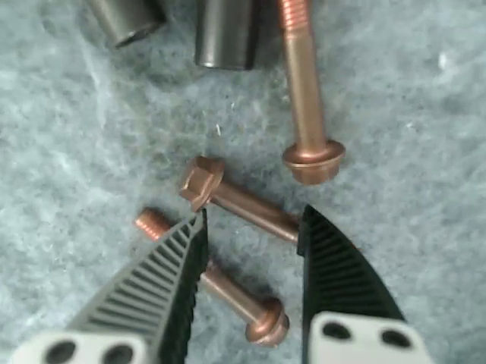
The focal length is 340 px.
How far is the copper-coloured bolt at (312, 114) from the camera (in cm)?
10.6
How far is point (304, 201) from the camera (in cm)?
12.8
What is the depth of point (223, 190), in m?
0.123
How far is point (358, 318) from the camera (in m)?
0.078
